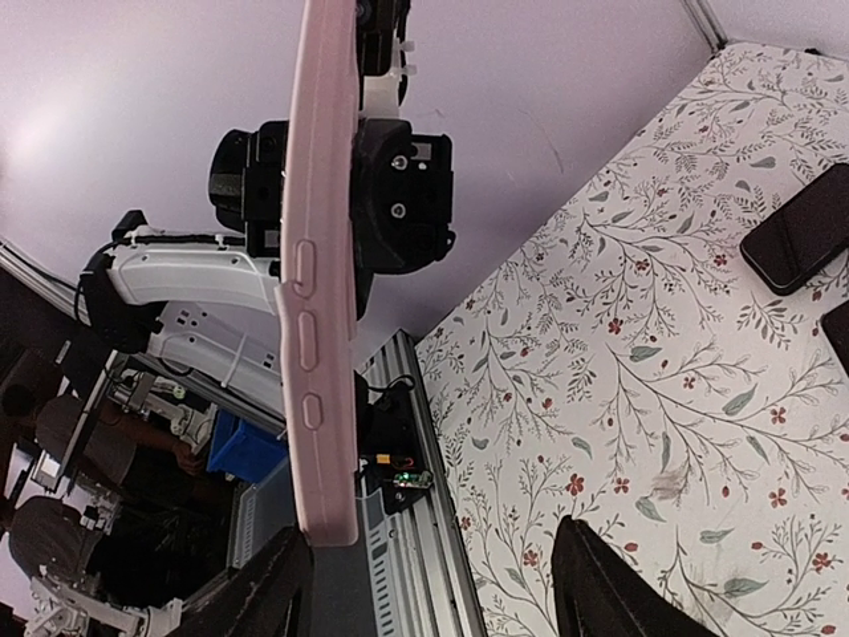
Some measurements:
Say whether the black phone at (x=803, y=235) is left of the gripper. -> Nope.
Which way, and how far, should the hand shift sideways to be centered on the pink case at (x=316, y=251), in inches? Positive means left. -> 0.9
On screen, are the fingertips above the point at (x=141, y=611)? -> Yep.
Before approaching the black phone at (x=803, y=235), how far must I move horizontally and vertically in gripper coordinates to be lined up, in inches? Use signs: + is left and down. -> -12.8, -1.0
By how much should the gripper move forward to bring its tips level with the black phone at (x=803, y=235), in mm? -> 230
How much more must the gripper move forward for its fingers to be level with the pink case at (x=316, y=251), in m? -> 0.023
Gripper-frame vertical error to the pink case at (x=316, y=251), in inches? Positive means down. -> -2.4
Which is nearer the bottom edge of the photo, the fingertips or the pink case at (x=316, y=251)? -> The fingertips.
